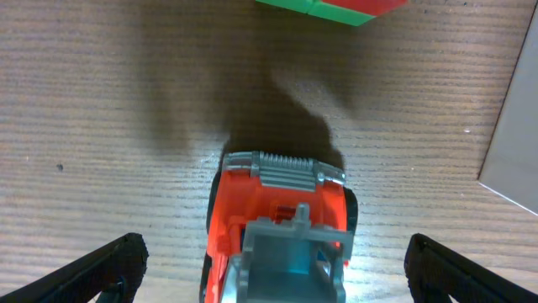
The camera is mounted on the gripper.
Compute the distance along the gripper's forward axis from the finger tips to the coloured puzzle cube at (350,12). 0.047 meters forward.
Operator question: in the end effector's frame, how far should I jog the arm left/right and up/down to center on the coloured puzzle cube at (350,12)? 0.031 meters right; 0.075 meters up.
